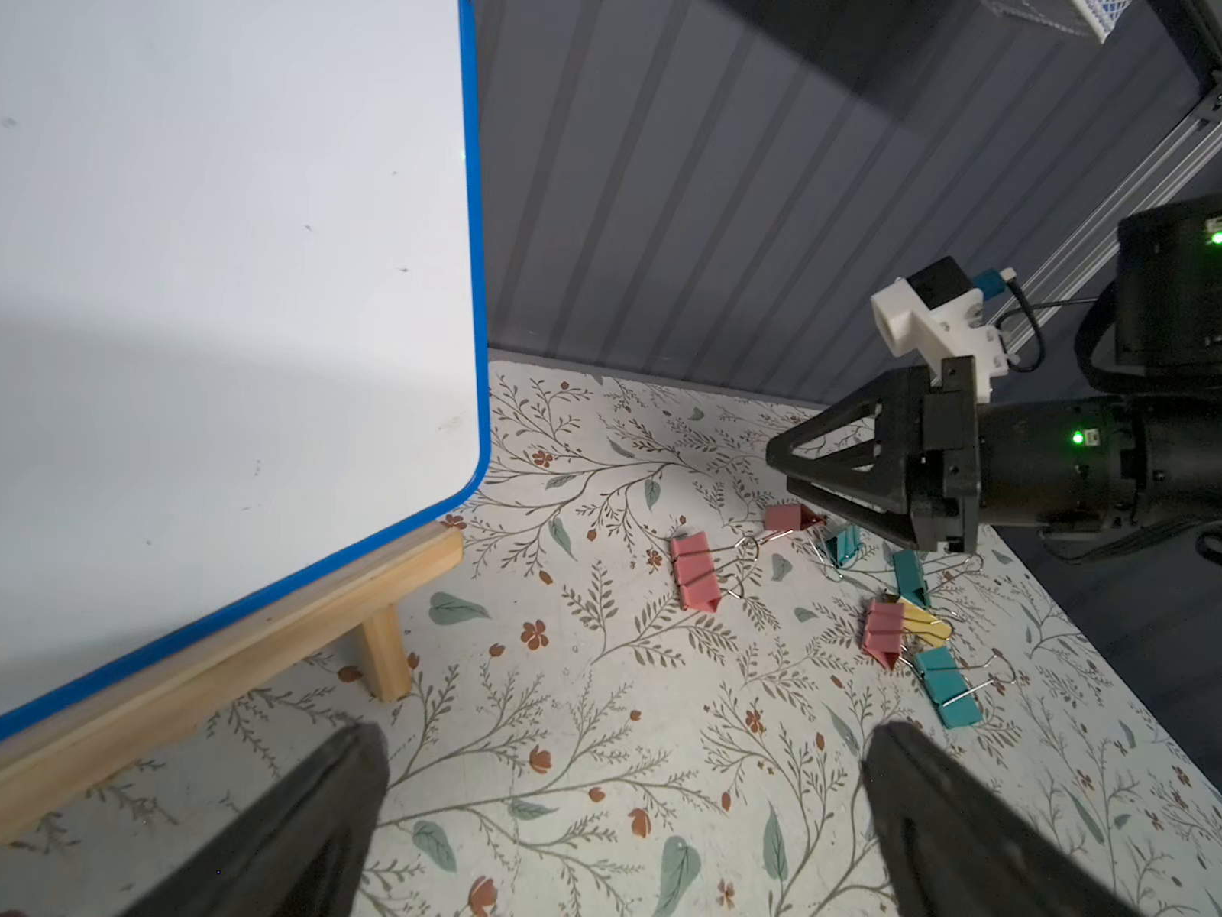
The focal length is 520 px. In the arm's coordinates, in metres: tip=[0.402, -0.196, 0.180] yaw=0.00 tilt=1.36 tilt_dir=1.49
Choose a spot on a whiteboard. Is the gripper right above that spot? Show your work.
Whiteboard: at (188, 316)
Going straight down, the gripper lands: below the picture
Error right in the picture ~ -0.115 m
Error up in the picture ~ 0.077 m
Picture right, in the arm's axes = (cos(yaw), sin(yaw)) = (cos(0.00), sin(0.00)) = (1.000, 0.000)
Picture up, in the arm's axes = (-sin(yaw), cos(yaw)) = (0.000, 1.000)
Move = error right * picture right + error up * picture up = -0.115 * (1.000, 0.000) + 0.077 * (0.000, 1.000) = (-0.115, 0.077) m
Goal = tip + move = (0.402, -0.196) + (-0.115, 0.077) = (0.287, -0.119) m
Distance to move = sqrt((-0.115)**2 + 0.077**2) = 0.138 m
Lined up (within 0.02 m)? 0.138 >= 0.02, so no
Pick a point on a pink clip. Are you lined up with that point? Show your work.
Pink clip: at (692, 555)
Going straight down, the gripper lands: below the picture
Error right in the picture ~ 0.121 m
Error up in the picture ~ 0.204 m
Picture right, in the arm's axes = (cos(yaw), sin(yaw)) = (cos(0.00), sin(0.00)) = (1.000, 0.000)
Picture up, in the arm's axes = (-sin(yaw), cos(yaw)) = (0.000, 1.000)
Move = error right * picture right + error up * picture up = 0.121 * (1.000, 0.000) + 0.204 * (0.000, 1.000) = (0.121, 0.204) m
Goal = tip + move = (0.402, -0.196) + (0.121, 0.204) = (0.523, 0.008) m
Distance to move = sqrt(0.121**2 + 0.204**2) = 0.237 m
Lined up (within 0.02 m)? 0.237 >= 0.02, so no
